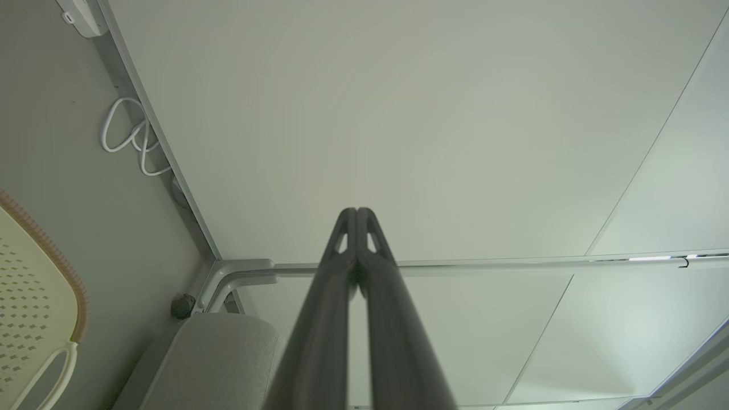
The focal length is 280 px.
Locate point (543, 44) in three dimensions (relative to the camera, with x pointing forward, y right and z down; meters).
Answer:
(0.548, 0.358, -0.305)

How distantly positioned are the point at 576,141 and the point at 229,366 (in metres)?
0.92

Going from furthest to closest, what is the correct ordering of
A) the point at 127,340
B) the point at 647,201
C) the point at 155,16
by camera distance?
the point at 647,201, the point at 127,340, the point at 155,16

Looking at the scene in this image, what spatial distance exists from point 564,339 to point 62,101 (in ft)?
5.55

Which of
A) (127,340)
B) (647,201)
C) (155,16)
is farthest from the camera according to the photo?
(647,201)

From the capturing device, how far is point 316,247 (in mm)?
866

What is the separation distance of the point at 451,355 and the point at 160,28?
4.734 ft

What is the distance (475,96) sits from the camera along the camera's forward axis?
0.61m

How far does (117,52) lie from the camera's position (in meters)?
0.60

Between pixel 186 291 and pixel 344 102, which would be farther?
pixel 186 291

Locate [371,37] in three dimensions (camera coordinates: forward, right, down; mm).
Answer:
(540, 12, -310)

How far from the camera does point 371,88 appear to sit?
1.956 ft

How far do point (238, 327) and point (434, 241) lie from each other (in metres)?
0.57

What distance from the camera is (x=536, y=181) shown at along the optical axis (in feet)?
2.38

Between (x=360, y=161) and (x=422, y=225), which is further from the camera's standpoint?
(x=422, y=225)

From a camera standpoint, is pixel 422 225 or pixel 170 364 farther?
pixel 422 225

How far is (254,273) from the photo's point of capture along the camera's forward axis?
944mm

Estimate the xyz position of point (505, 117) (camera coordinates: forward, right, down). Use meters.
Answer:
(0.633, 0.319, -0.179)

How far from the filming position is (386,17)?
0.52 metres

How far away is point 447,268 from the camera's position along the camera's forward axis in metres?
0.89

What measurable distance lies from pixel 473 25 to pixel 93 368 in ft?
3.29

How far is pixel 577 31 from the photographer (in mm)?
533

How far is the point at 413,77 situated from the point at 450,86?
8.3 centimetres
